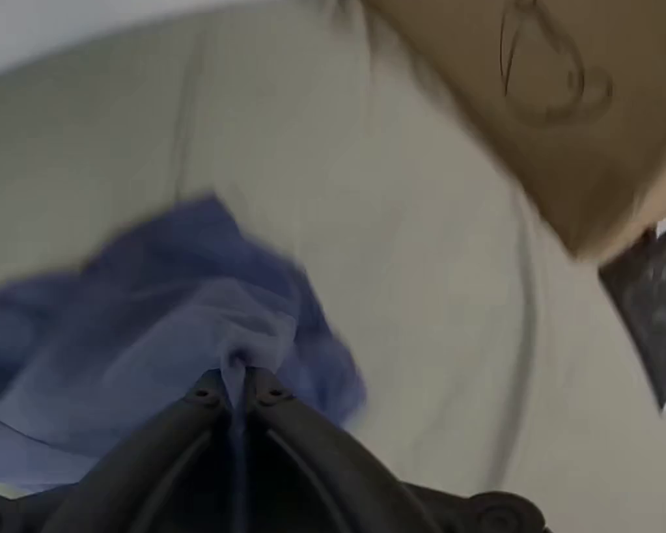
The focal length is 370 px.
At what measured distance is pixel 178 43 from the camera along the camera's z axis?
0.394 m

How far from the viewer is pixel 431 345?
253 mm

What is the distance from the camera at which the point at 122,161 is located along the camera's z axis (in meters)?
0.297

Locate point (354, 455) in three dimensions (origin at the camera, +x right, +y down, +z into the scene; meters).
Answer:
(0.006, 0.040, 0.073)

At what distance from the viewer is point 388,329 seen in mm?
254

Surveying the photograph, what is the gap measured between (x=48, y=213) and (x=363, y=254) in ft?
0.917

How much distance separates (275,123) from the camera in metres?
0.334

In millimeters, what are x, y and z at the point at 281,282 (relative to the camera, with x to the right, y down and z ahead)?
(-35, 11, 252)

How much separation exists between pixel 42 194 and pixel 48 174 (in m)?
0.027

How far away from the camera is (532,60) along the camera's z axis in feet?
0.957

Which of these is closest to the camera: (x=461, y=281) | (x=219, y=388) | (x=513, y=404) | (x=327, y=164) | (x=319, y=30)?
(x=219, y=388)

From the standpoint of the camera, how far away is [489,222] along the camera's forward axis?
306 millimetres

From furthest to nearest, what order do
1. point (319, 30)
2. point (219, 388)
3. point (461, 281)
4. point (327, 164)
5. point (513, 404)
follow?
point (319, 30) → point (327, 164) → point (461, 281) → point (513, 404) → point (219, 388)

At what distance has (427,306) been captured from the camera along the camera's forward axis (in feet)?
0.871

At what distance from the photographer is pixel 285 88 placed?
360 mm

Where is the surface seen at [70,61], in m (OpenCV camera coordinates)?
(-0.360, -0.292, 0.373)

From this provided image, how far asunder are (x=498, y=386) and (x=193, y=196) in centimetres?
27.7

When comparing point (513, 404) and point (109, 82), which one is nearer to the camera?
point (513, 404)

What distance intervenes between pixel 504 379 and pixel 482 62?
1.046 feet

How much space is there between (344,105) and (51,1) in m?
0.509

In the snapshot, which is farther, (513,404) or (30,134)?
(30,134)

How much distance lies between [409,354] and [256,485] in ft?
0.579

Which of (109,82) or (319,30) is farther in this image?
(319,30)
